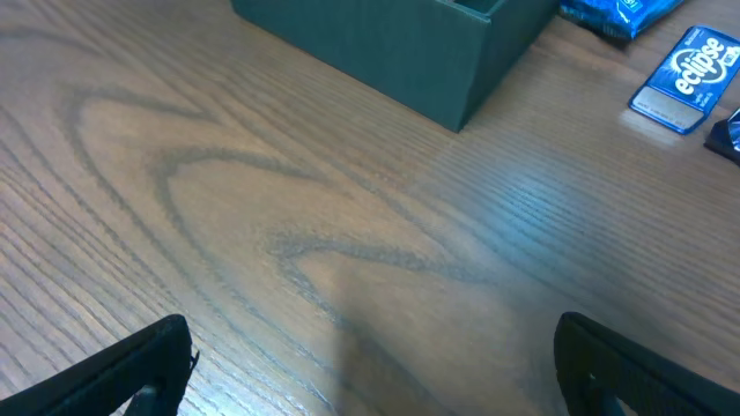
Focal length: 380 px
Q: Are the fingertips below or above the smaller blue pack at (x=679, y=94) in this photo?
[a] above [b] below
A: b
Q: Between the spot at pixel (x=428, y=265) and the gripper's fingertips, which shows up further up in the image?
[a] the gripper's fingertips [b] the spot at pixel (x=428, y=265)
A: b
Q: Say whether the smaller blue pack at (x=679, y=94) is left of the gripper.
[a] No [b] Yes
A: a
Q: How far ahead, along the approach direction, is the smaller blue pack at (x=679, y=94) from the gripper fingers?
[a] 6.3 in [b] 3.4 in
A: a
